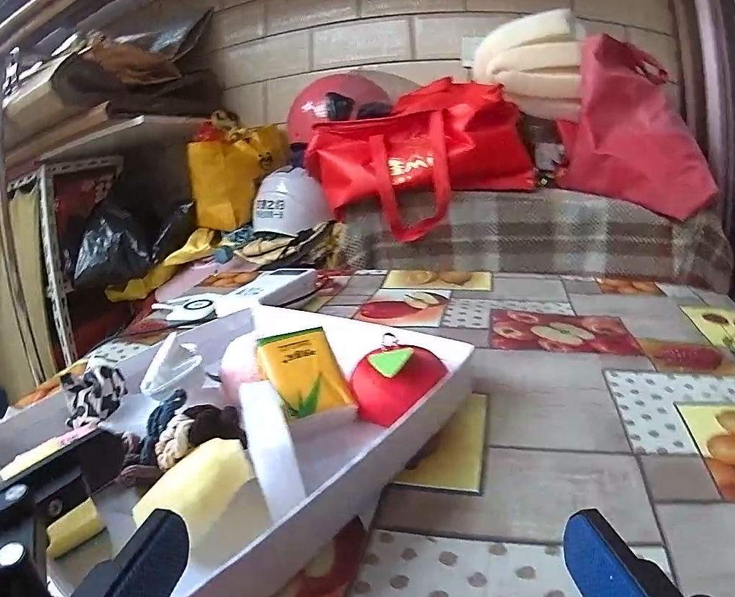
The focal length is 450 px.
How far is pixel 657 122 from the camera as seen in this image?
62.4cm

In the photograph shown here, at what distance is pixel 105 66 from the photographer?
79.1cm

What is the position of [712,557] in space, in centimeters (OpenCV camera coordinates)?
(18.1, 12.3, 15.2)

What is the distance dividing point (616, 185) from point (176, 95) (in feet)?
3.369

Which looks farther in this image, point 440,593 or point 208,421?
point 208,421

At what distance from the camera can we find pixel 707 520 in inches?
7.00

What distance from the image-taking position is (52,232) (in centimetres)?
94.2

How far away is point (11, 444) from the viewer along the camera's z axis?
9.87 inches

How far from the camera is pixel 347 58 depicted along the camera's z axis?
3.543 ft

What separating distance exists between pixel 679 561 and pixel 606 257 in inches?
24.94

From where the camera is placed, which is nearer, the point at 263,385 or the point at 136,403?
the point at 263,385

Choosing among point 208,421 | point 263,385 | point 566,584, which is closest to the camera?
point 566,584

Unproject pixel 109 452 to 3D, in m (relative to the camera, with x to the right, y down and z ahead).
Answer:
(-0.086, 0.047, 0.125)

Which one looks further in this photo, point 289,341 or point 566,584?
point 289,341

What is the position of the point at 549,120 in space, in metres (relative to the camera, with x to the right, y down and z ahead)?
(0.371, -0.387, 0.839)

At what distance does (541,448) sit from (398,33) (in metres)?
1.099

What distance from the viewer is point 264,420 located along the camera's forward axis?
227mm

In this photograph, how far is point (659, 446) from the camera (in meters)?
0.252

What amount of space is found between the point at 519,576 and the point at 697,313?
0.491 metres

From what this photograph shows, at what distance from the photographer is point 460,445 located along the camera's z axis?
0.278m

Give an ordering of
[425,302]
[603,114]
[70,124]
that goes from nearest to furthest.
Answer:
[425,302] → [603,114] → [70,124]

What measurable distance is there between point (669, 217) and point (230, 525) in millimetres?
765

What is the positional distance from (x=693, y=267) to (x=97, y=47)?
4.074 feet
